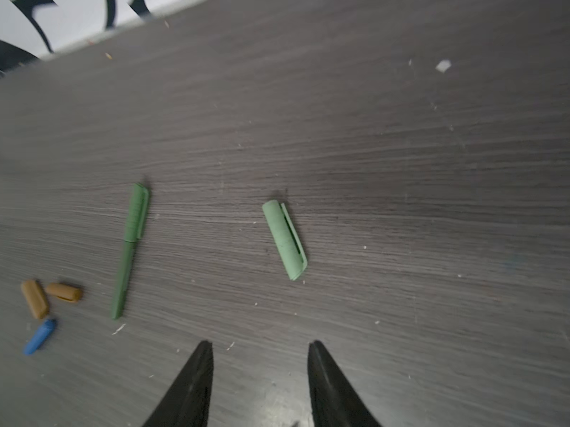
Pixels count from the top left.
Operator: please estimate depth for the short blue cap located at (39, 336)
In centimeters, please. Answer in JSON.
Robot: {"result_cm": 27}
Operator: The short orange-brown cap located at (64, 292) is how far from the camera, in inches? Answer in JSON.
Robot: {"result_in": 10}
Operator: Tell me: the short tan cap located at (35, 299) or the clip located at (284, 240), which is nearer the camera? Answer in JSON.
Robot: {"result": "clip"}
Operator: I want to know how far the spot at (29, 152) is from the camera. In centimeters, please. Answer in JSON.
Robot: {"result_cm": 34}
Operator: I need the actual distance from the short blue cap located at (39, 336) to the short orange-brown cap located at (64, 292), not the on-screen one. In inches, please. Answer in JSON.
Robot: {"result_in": 3}
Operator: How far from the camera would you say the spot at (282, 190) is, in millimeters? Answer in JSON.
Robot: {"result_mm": 199}
